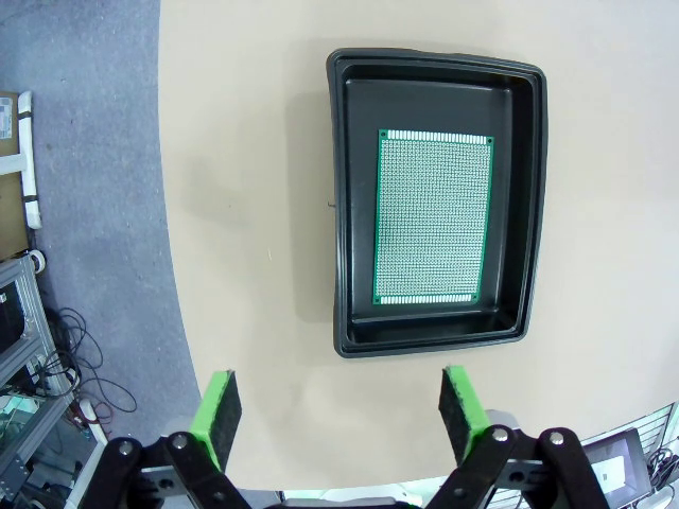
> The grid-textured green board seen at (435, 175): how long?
Roughly 5 inches.
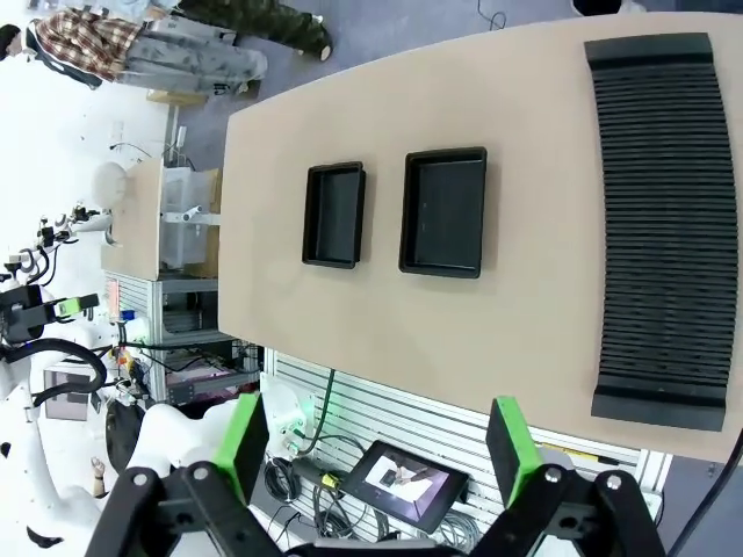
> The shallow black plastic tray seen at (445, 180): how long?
Roughly 7 inches.
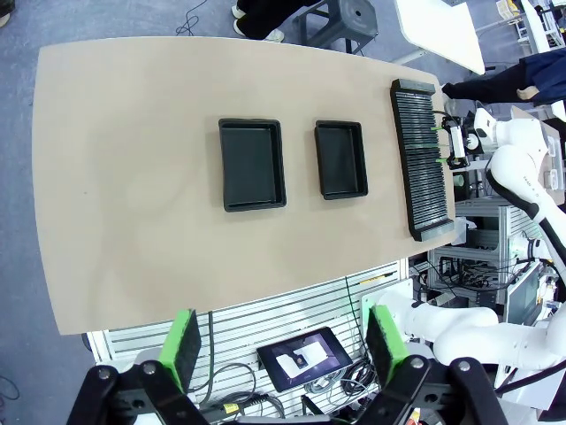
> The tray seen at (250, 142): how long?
Roughly 7 inches.
